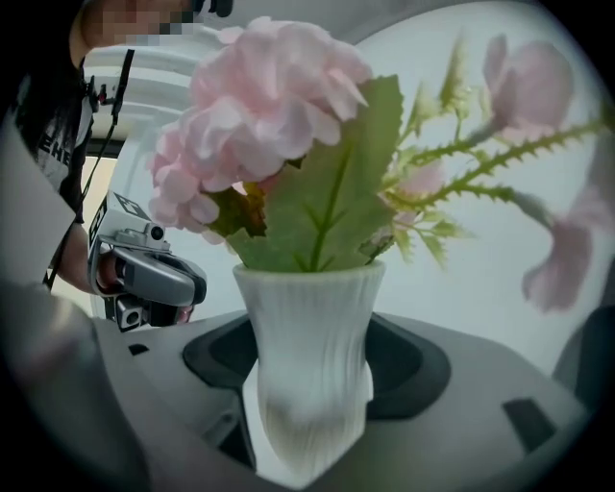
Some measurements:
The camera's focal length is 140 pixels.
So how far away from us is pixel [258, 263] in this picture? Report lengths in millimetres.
64 mm.
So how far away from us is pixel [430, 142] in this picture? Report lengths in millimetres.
307 mm.
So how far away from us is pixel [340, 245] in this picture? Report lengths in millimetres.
62 mm.
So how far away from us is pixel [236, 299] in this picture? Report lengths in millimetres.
483 mm.
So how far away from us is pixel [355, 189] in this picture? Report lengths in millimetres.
54 mm.
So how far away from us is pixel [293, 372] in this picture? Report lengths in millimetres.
61 mm.
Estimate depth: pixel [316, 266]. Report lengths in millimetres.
64 mm.
